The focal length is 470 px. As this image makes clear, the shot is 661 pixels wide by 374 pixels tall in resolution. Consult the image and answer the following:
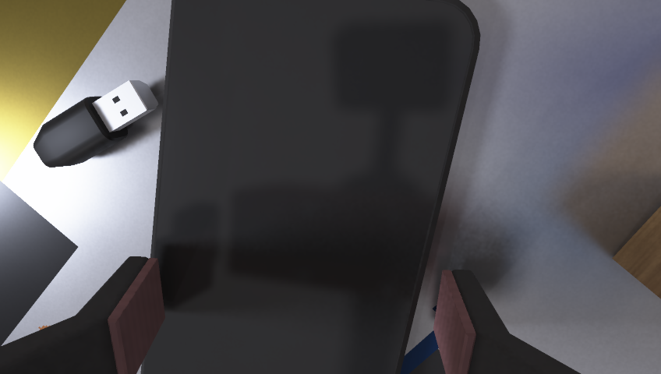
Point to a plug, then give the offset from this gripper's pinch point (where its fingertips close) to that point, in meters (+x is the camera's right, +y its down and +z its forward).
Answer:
(93,125), offset (-0.050, -0.043, -0.008)

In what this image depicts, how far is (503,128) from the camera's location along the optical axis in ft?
0.372

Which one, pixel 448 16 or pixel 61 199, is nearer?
pixel 448 16

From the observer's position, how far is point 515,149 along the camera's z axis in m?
0.114

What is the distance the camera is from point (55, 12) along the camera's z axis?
12.0 centimetres

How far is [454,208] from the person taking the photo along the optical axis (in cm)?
11.9

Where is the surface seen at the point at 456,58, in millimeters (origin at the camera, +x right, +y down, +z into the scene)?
(28, -28, 103)

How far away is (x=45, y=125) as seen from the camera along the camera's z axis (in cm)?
11.7

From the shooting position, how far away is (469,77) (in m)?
0.105

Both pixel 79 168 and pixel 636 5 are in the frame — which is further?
pixel 79 168

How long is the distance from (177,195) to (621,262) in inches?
4.31

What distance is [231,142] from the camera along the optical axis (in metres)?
0.114

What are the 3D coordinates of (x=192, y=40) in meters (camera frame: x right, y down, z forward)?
(-0.032, -0.034, 0.109)

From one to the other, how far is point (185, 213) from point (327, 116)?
4.4 cm

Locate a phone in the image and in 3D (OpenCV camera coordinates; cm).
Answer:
(302, 179), at (-0.7, -0.2, 11.4)

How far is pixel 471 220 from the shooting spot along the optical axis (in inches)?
4.71

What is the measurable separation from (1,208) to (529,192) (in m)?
0.145

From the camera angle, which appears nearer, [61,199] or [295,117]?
[295,117]
